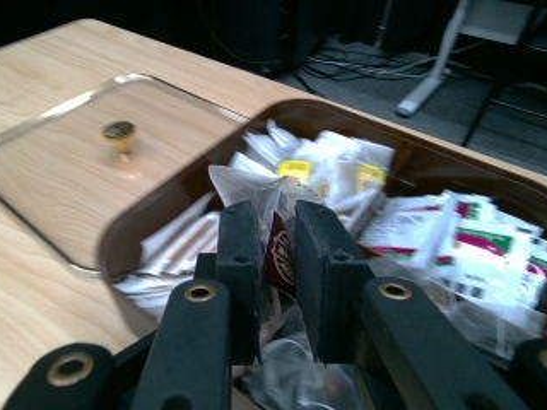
From this vantage point, how far off is the brown box seen at x=429, y=158?
A) 32.6 cm
B) 150.0 cm
C) 69.9 cm
A
in the picture how much farther away the point at x=317, y=146 is than the dark red label seen at x=282, y=248
A) 45.7 cm
B) 22.3 cm
C) 5.3 cm
D) 10.9 cm
B
Depth reading at the gold knob seen at x=118, y=130?
A) 12.7 cm
B) 18.0 cm
C) 25.6 cm
D) 36.2 cm
D
